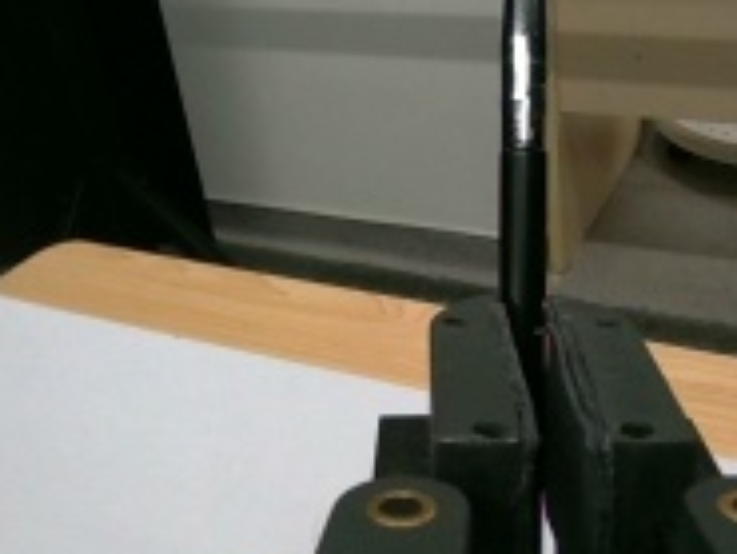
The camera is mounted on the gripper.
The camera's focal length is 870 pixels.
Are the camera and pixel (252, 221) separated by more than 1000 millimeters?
yes
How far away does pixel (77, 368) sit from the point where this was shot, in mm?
479 millimeters
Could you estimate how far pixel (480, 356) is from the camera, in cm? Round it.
9 centimeters
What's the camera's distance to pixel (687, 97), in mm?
1354 millimeters
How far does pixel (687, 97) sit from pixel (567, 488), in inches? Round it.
55 inches
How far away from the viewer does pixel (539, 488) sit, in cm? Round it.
9 centimeters
